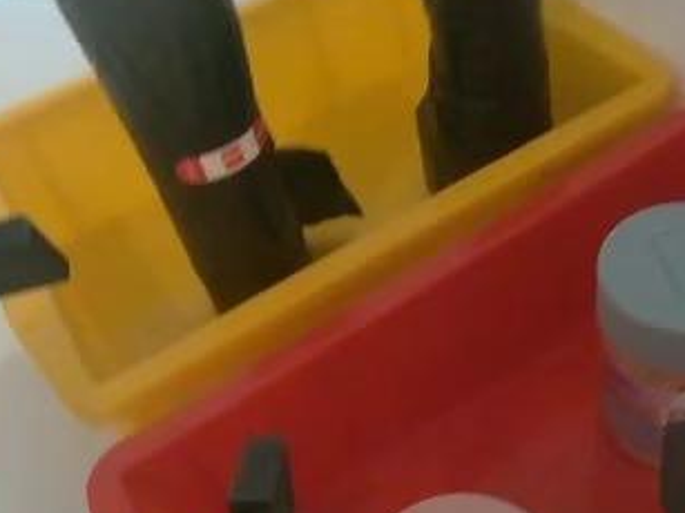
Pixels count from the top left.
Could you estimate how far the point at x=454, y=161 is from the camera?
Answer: Roughly 352 mm
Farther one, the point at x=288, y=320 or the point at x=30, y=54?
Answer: The point at x=30, y=54
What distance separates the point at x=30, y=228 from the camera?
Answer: Roughly 196 mm
